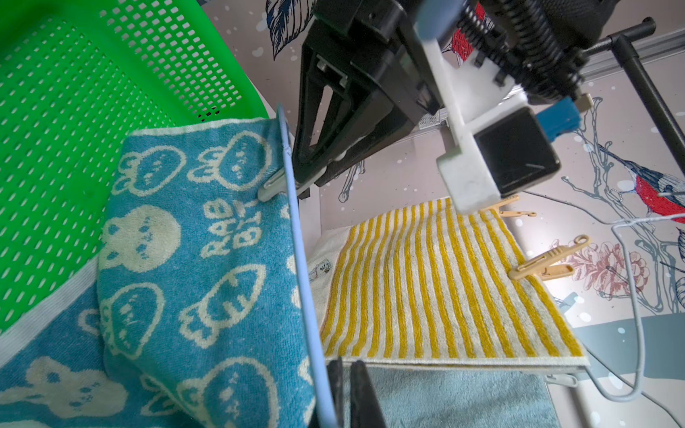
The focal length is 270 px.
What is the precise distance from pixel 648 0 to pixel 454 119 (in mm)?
832

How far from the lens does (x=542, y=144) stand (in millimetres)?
114

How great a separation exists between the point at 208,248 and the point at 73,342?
11.2 centimetres

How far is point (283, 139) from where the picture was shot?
20.9 centimetres

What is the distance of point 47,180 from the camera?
0.22m

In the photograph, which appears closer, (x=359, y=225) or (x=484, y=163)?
(x=484, y=163)

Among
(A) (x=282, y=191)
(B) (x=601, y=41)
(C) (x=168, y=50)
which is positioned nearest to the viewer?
(A) (x=282, y=191)

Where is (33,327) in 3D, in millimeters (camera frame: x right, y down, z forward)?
(-216, 75, 192)

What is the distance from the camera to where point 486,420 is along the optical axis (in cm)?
32.1

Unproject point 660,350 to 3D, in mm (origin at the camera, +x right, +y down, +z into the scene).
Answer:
(574, 231, 475)

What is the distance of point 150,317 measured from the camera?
181 mm

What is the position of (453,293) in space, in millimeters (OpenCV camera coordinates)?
(124, 83, 298)

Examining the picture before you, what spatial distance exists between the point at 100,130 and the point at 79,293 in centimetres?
14.4

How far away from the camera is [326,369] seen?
0.09 m

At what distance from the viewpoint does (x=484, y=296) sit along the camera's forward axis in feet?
0.92

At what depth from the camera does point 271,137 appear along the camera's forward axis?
22.5 cm

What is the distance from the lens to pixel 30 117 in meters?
0.22

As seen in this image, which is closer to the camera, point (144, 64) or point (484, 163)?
point (484, 163)

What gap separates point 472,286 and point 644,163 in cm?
62.1

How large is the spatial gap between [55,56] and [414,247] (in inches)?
16.37

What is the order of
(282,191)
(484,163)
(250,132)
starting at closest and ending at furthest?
(484,163) < (282,191) < (250,132)

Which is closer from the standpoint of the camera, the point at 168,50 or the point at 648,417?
the point at 168,50

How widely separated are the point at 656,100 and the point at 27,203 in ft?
2.15
